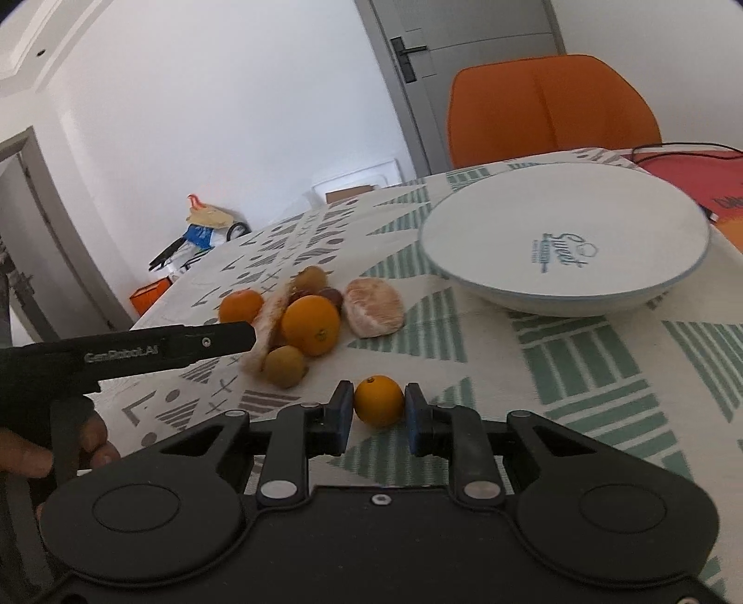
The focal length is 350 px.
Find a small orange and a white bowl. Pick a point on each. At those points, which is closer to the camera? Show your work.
Small orange: at (310, 321), depth: about 21.2 cm
White bowl: at (556, 239), depth: about 23.6 cm
Depths: 21.2 < 23.6
Closer: small orange
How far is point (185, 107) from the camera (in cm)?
147.4
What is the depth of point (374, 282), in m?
0.26
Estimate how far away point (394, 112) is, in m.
1.45
